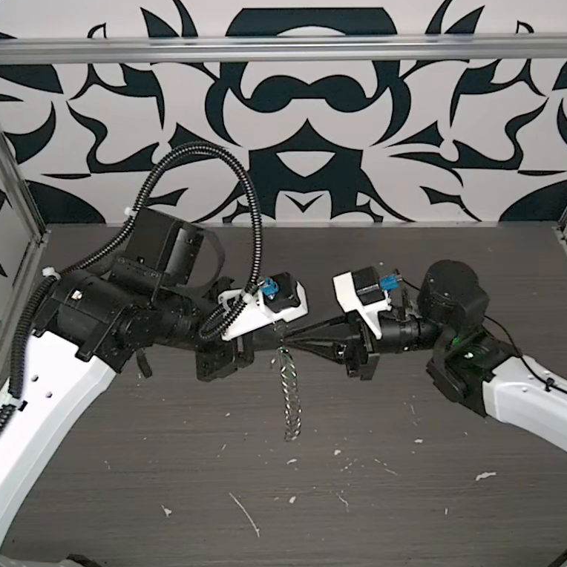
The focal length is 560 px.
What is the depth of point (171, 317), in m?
0.544
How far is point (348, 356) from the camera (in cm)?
66.0
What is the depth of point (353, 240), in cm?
126.5
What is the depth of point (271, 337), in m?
0.637
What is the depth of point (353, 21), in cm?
93.6
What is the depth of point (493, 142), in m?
1.116
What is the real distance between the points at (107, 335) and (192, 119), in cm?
72.0
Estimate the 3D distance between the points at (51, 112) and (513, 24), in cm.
83.4
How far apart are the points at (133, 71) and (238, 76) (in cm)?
18.5
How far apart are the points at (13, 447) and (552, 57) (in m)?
1.021
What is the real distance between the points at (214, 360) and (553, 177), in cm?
93.4
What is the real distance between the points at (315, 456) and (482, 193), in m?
0.677
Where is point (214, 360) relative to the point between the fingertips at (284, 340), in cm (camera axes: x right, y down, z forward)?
-7.4, 1.3, -7.7
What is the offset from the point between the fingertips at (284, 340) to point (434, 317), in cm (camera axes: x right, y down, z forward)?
16.6, -3.0, -4.3
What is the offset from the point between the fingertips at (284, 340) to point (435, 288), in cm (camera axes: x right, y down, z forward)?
15.9, -6.2, -6.9
